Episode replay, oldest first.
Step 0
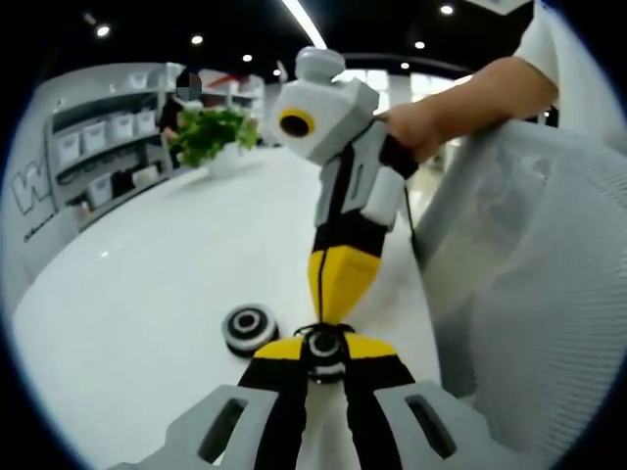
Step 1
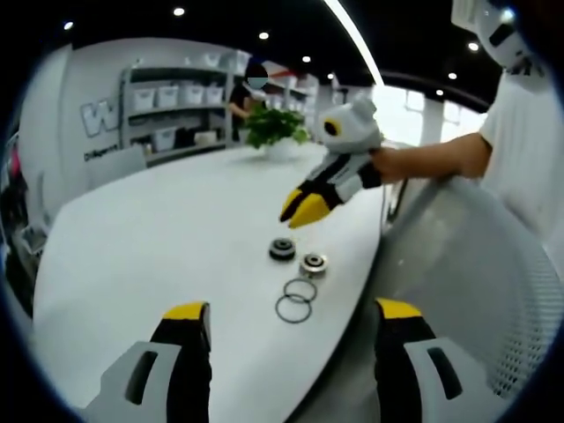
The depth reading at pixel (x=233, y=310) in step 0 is 148 mm.
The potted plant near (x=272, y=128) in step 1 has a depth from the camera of 834 mm.
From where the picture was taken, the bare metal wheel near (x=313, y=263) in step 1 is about 263 mm away.
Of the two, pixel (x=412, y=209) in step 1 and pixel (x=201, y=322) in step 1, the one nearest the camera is pixel (x=201, y=322) in step 1.
